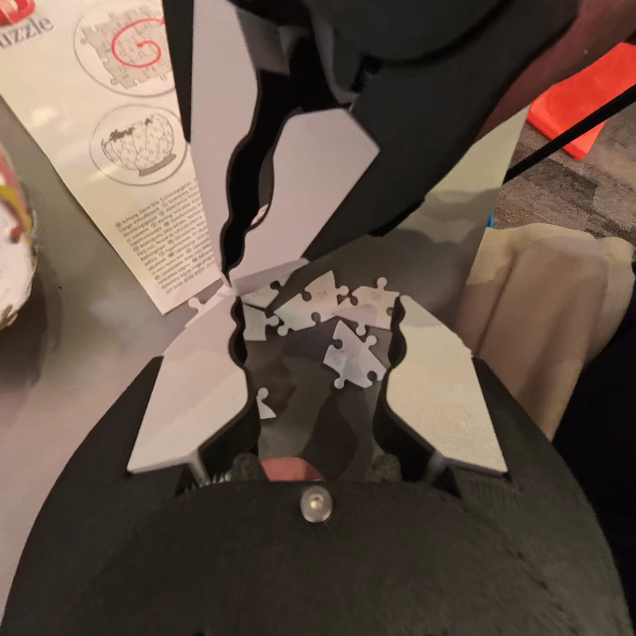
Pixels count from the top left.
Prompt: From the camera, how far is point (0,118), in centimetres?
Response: Its depth is about 14.3 cm.

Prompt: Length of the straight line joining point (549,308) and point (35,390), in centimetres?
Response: Somewhere around 30.0 cm.

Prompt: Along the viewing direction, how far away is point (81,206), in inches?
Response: Roughly 5.6 in.

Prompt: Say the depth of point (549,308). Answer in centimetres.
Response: Estimated at 18.0 cm.

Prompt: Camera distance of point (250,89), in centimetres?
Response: 7.2 cm from the camera.

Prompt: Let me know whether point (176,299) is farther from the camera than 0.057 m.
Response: yes

